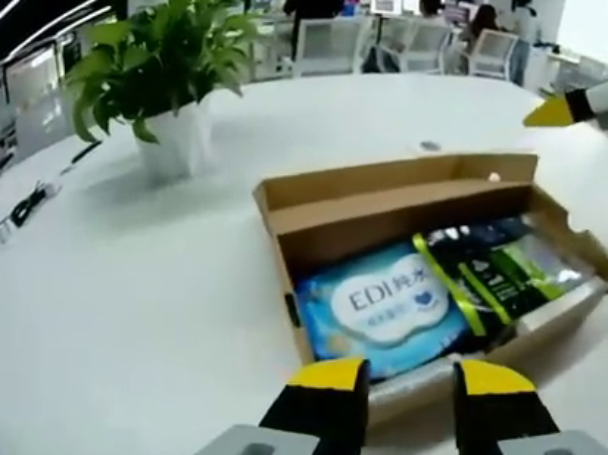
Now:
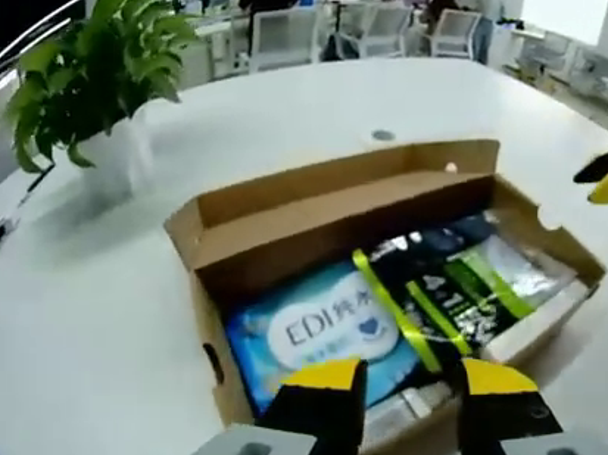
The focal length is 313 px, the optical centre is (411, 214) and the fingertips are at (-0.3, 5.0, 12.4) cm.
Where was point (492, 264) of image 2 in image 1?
[529, 256]
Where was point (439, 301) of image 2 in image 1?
[485, 280]
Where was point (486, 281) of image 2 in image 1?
[524, 269]
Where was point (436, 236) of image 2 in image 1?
[482, 230]
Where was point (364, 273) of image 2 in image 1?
[421, 253]
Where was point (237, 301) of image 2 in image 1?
[305, 269]
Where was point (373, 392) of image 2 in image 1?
[423, 354]
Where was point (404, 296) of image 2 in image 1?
[456, 274]
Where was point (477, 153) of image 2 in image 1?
[517, 166]
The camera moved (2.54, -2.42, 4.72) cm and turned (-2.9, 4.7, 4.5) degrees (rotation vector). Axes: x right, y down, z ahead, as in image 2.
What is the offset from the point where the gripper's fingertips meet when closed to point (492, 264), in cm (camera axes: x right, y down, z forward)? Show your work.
Same point in image 1: (529, 256)
Lens distortion: small
With the camera's turn undone = (529, 256) rotated by (2.9, -4.7, -4.5) degrees = (502, 231)
Disparity in y = 231 - 264 = -33 px
Pixels from centre = 231 - 214 = 17 px
Depth = (focal length * move down - pixels from centre * move ahead) / disparity = (313 * (-2.42) - 17 * 4.72) / (-33) = (-757.46 - 80.24) / (-33) = -837.7 / (-33) = 25.4 cm
Right of the camera: about 6.8 cm
Down from the camera: about 4.2 cm
Offset = (right, down, depth) - fingertips = (6.8, 4.2, 25.4) - (-0.3, 5.0, 12.4) = (7.1, -0.8, 13.0) cm
Would closing now pinch that exact spot? no
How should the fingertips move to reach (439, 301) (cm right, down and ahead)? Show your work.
Same point in image 1: (485, 280)
Lens distortion: small
With the camera's turn undone = (485, 280) rotated by (2.9, -4.7, -4.5) degrees = (462, 258)
Disparity in y = 258 - 301 = -43 px
Pixels from centre = 258 - 214 = 44 px
Depth = (focal length * move down - pixels from centre * move ahead) / disparity = (313 * (-2.42) - 44 * 4.72) / (-43) = (-757.46 - 207.68) / (-43) = -965.14 / (-43) = 22.4 cm
Right of the camera: about 2.1 cm
Down from the camera: about 6.4 cm
Offset = (right, down, depth) - fingertips = (2.1, 6.4, 22.4) - (-0.3, 5.0, 12.4) = (2.4, 1.4, 10.0) cm
Would closing now pinch that exact spot? no
